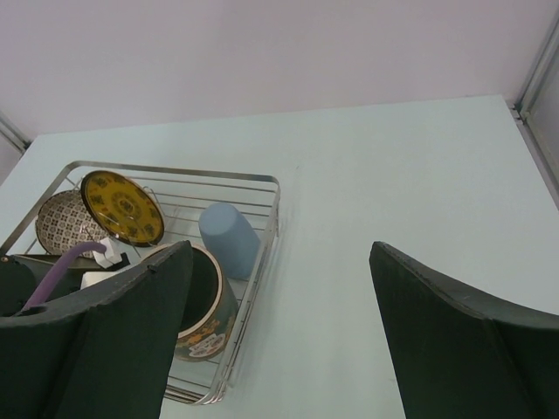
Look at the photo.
> Estimate the camera's range to the cup at (229, 238).
43.0 cm
> Checking: how far is the mug at (205, 319) from my camera right now?
31.6 cm
> Which of these two is further from the camera: pixel (409, 317), pixel (78, 231)?
pixel (78, 231)
> Please identify which of pixel (493, 125) and pixel (394, 273) is nearest the camera.
pixel (394, 273)
> distance from camera to pixel (46, 230)?
52.2 cm
> depth check: pixel (339, 154) vs pixel (397, 219), which is farther
pixel (339, 154)
